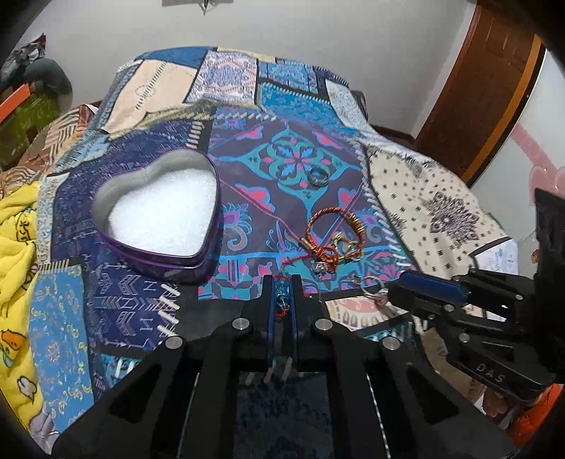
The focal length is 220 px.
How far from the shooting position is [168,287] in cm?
12.4

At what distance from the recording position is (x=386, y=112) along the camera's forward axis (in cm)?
160.1

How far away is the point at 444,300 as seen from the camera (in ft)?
0.34

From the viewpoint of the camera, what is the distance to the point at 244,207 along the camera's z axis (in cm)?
17.8

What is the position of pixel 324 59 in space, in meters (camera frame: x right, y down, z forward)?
(0.278, -1.141, 1.129)

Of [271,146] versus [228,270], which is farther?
[271,146]

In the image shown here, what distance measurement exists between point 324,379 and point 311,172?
0.18m

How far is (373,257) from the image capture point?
0.18 metres

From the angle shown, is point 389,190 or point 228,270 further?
point 389,190

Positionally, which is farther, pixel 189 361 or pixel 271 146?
pixel 271 146

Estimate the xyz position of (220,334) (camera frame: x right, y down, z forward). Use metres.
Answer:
(-0.023, 0.040, 0.071)

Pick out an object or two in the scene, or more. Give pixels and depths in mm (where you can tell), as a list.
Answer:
- purple heart-shaped tin (159,215): 128 mm
- yellow cloth (18,268)

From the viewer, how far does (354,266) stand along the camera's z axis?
176 millimetres

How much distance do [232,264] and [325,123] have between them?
1.450 ft

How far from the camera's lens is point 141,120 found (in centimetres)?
32.1

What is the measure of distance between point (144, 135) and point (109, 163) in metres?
0.05

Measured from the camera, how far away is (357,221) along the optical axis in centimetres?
19.8

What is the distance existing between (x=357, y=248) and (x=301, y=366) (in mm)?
137
